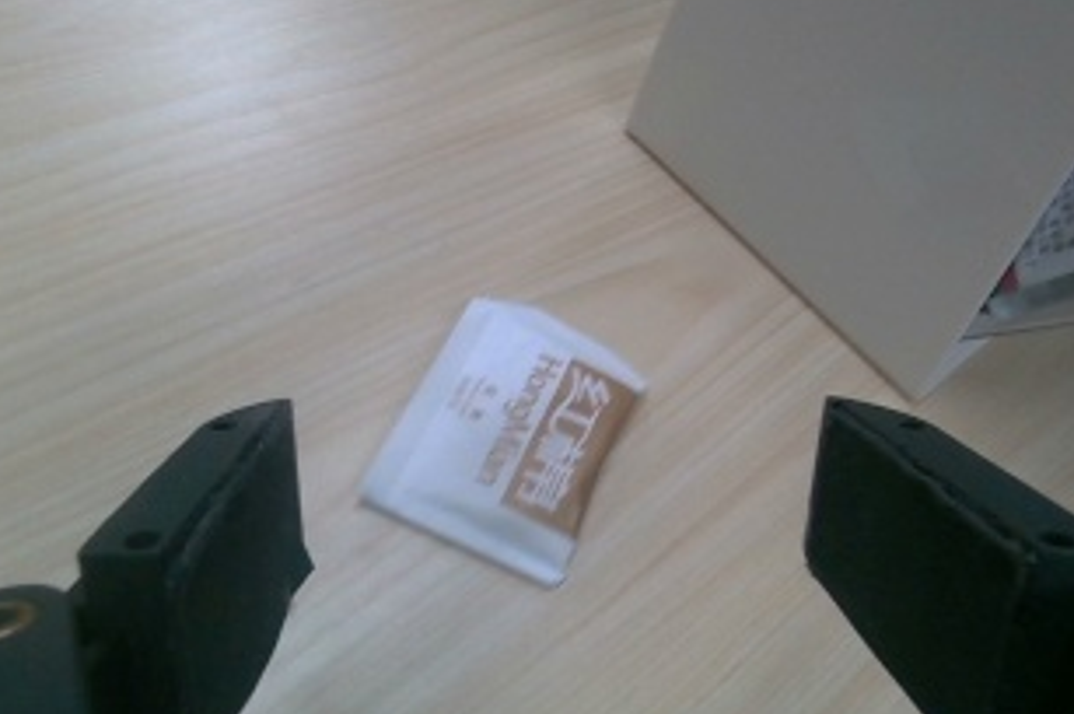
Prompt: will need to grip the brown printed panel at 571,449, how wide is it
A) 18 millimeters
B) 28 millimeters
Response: A) 18 millimeters

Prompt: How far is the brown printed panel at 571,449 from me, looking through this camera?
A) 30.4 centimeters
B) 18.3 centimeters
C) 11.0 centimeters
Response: B) 18.3 centimeters

